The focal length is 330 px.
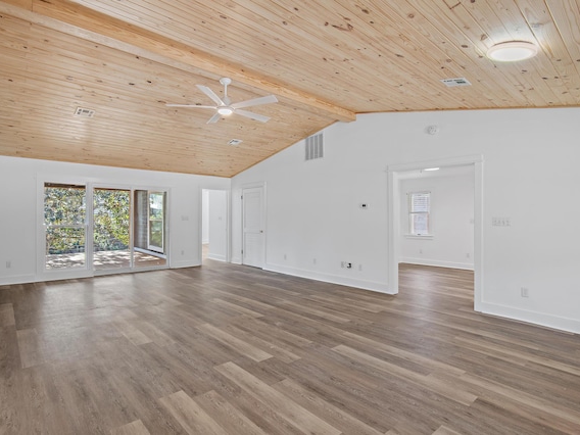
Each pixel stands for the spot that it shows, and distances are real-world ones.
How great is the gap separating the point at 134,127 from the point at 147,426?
4.78m

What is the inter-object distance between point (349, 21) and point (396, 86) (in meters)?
1.68

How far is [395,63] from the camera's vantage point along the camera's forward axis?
3459 mm

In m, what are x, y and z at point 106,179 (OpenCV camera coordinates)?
(-4.06, -0.85, 7.16)

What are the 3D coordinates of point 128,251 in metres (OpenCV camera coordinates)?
(-3.86, 0.81, 7.73)

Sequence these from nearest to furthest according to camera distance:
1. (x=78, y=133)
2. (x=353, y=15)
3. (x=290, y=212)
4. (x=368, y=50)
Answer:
(x=353, y=15) < (x=368, y=50) < (x=78, y=133) < (x=290, y=212)

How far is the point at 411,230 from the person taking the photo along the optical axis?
9527 mm

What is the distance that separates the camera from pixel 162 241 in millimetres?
8371

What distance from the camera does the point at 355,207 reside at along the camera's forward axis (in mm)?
6157

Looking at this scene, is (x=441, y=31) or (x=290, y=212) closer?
(x=441, y=31)

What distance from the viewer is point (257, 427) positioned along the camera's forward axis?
6.71 feet

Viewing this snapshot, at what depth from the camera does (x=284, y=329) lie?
3.83 meters

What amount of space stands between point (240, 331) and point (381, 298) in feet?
8.35

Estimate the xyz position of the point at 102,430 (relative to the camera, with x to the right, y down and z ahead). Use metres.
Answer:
(-1.14, 1.29, 1.96)

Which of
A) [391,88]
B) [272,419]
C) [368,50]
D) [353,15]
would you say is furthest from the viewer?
[391,88]

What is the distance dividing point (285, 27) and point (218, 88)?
1777mm

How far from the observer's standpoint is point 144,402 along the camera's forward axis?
2274 mm

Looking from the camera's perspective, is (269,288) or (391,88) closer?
(391,88)

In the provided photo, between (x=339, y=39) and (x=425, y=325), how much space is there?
10.8 ft

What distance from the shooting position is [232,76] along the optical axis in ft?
13.0

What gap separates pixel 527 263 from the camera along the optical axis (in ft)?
14.1

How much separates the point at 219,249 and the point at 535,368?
8.12 meters

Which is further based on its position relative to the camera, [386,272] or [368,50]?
[386,272]
